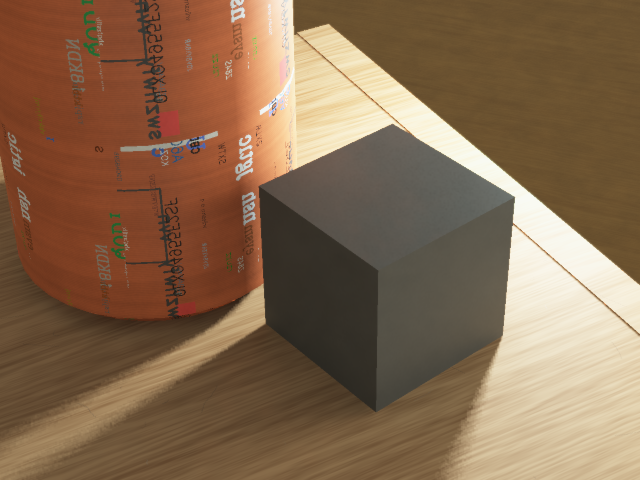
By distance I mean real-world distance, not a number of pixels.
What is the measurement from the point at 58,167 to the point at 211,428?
8.2 cm

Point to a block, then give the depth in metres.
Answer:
(385, 262), 0.342 metres

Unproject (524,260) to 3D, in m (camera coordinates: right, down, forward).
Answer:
(0.064, 0.006, 0.423)

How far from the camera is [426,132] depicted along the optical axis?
1.582 feet

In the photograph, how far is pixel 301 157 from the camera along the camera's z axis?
47.1 cm

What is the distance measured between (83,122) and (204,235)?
49 mm

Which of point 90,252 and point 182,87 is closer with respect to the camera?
point 182,87

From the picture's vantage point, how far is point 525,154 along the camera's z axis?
10.431ft

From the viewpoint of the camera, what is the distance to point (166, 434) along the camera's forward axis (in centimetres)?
36.3

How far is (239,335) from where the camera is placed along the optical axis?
396 mm

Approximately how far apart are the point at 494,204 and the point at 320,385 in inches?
2.78

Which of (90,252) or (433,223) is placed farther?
(90,252)

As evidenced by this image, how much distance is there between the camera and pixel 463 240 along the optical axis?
0.358 m

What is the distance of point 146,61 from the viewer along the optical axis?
34.3 centimetres

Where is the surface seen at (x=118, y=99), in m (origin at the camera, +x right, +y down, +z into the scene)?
(-0.052, -0.036, 0.349)

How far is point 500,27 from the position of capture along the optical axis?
3.686m

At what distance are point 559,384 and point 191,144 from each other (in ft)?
0.401

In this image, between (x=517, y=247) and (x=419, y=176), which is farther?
(x=517, y=247)
